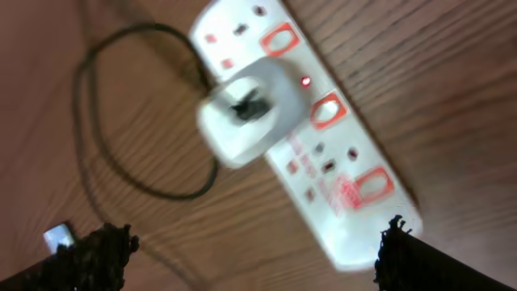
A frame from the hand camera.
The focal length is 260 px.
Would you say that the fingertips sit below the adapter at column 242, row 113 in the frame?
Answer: Yes.
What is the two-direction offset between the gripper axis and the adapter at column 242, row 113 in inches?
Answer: The move is 0.3 inches left and 1.0 inches up.
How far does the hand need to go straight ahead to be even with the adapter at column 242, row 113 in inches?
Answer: Roughly 2.9 inches ahead of the tips.
